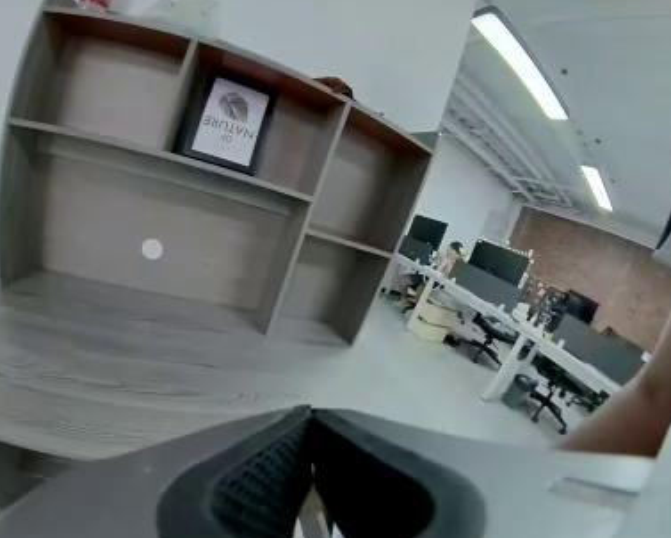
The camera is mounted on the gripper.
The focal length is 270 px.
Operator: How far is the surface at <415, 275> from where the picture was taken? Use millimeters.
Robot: 3901mm
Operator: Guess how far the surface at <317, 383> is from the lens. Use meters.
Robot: 0.525m
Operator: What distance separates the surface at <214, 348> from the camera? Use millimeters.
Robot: 498mm
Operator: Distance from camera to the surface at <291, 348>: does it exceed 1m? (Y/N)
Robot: N
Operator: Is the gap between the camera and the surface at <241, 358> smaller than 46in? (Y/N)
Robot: Y
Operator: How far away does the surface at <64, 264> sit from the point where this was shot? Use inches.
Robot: 17.9in
